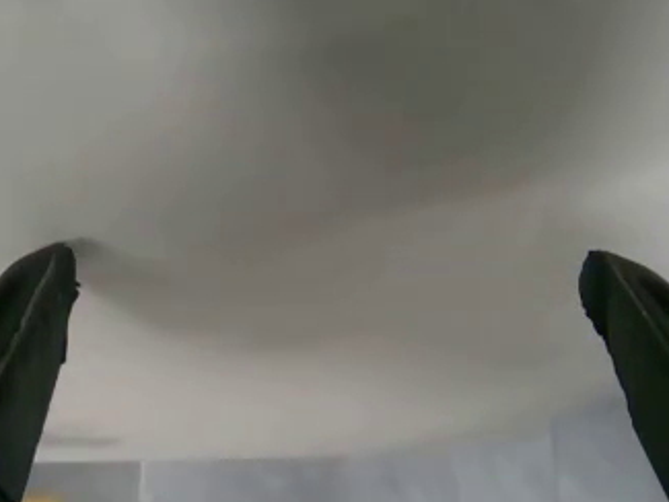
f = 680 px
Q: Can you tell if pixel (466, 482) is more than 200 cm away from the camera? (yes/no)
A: no
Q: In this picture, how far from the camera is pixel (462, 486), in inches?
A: 27.6 in
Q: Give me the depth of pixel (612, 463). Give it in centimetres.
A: 63.4 cm
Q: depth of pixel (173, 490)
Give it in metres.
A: 0.894 m
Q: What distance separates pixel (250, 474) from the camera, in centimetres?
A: 84.0 cm
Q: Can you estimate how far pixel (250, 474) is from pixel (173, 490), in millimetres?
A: 133 mm
